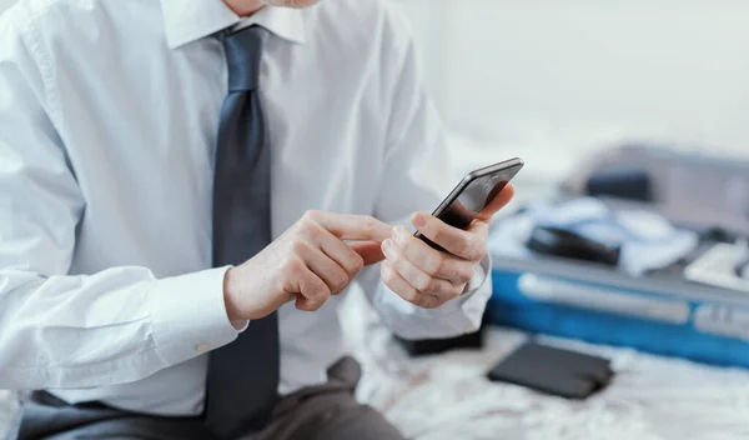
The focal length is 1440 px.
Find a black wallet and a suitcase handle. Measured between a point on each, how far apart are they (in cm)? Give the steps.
Black wallet: pixel (554, 371), depth ≈ 167.6 cm
Suitcase handle: pixel (603, 299), depth ≈ 176.5 cm
Difference in the image plane ≈ 10.6 cm
Depth difference = 176.5 - 167.6 = 8.9 cm
Distance = √(difference in the image plane² + depth difference²) = √(10.6² + 8.9²) = 13.8 cm
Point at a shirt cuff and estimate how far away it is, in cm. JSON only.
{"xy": [190, 315], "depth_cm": 130.8}
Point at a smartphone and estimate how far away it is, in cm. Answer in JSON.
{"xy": [474, 194], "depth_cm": 124.6}
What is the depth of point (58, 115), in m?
1.362
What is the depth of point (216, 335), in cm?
131.5
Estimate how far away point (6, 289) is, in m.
1.301
